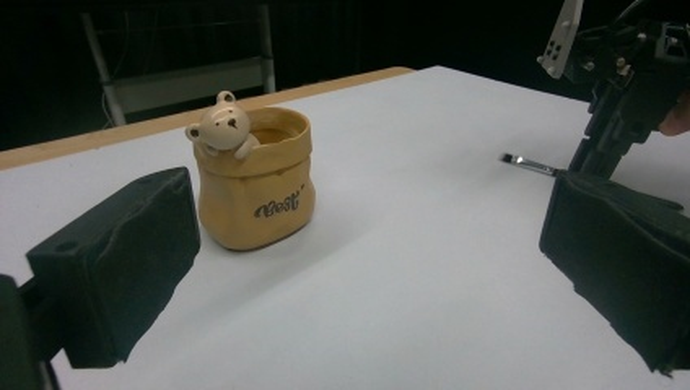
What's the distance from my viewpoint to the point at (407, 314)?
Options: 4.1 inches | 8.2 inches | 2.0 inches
8.2 inches
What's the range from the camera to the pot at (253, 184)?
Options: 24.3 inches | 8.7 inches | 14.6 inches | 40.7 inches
8.7 inches
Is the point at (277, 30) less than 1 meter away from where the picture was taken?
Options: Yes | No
No
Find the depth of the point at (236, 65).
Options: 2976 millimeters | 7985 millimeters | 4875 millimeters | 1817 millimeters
1817 millimeters
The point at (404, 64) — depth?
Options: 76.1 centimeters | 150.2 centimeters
150.2 centimeters
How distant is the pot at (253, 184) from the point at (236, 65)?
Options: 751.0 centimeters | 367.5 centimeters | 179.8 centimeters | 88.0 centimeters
179.8 centimeters
